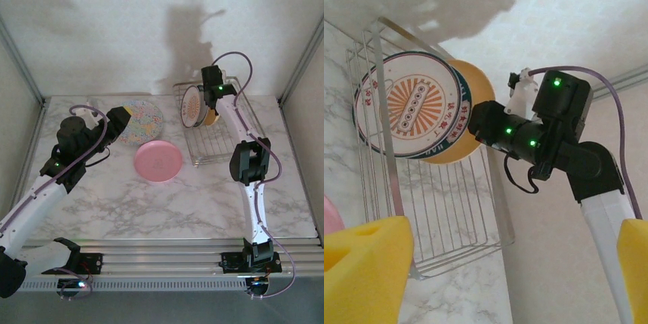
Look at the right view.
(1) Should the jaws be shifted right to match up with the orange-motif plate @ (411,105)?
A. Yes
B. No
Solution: B
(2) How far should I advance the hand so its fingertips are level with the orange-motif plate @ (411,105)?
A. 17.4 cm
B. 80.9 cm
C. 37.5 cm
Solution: C
